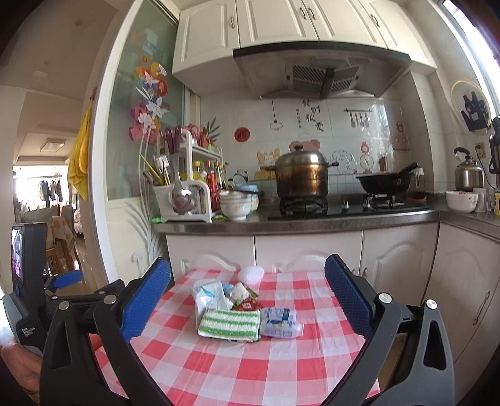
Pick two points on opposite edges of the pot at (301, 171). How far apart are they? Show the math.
Actual size ~ 25.9 cm
Edges: (275, 165), (328, 185)
Size in pixels = sqrt((328 - 275)**2 + (185 - 165)**2) = 57 px
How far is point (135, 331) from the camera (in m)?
0.060
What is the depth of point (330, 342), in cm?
30.3
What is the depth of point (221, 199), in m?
0.730
